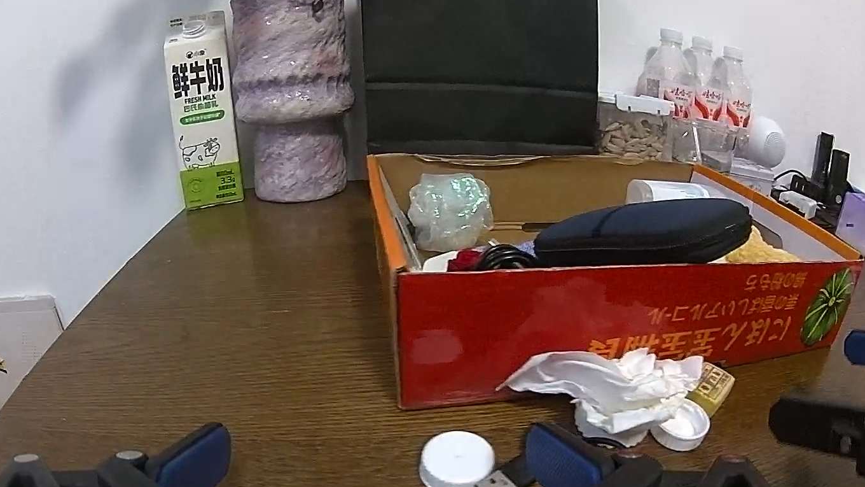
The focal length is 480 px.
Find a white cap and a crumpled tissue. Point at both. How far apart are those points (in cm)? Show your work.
White cap: at (458, 464), depth ≈ 17.7 cm
Crumpled tissue: at (612, 386), depth ≈ 17.1 cm
Offset in the image plane ≈ 6.9 cm
Depth offset = 17.7 − 17.1 = 0.6 cm
Total distance = √(offset in the image plane² + depth offset²) = √(6.9² + 0.6²) = 6.9 cm
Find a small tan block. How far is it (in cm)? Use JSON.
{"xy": [712, 386], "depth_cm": 19.8}
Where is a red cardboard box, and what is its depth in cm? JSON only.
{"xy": [606, 329], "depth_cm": 19.9}
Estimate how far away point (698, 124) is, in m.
0.50
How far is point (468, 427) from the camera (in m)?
0.21
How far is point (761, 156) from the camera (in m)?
0.52
